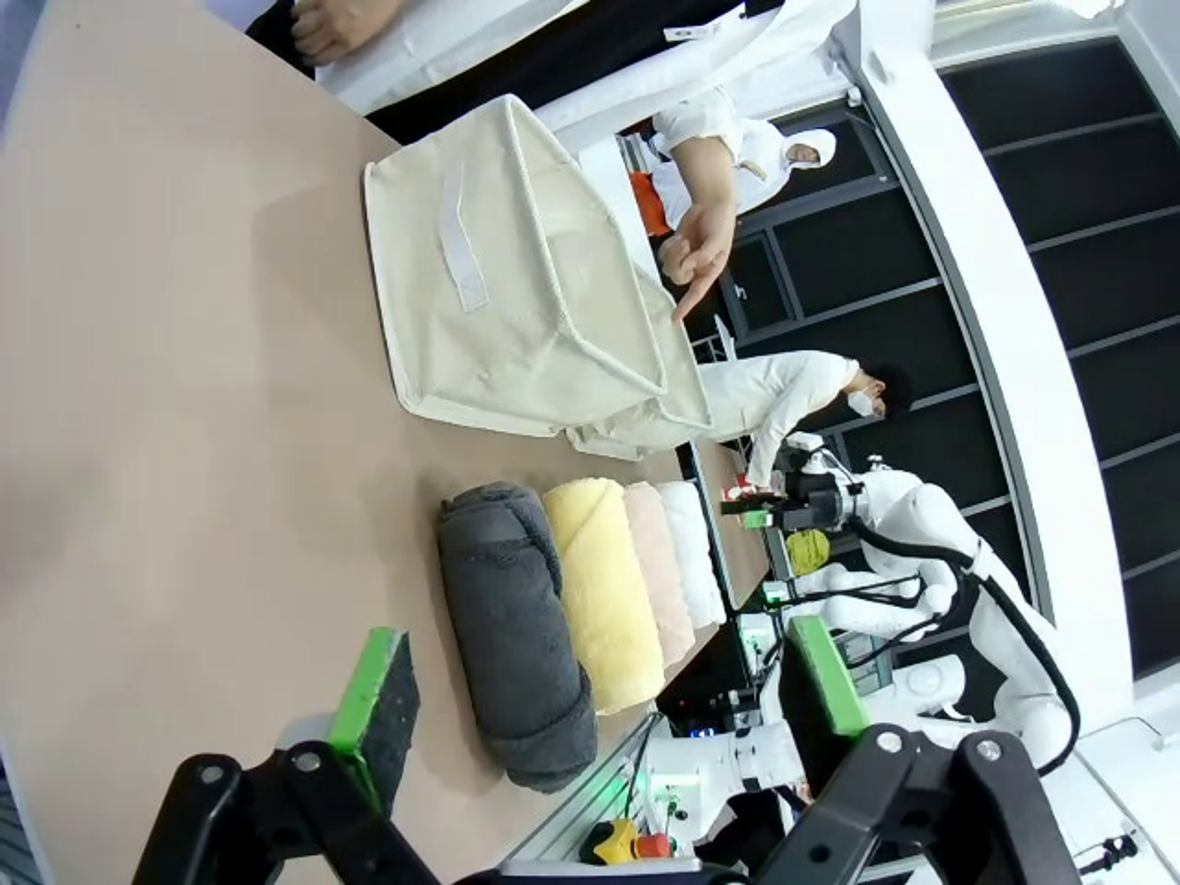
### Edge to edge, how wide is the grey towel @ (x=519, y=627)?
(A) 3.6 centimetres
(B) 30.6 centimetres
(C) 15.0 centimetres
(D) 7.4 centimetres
(D) 7.4 centimetres

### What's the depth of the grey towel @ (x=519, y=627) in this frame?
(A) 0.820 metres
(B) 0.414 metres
(B) 0.414 metres

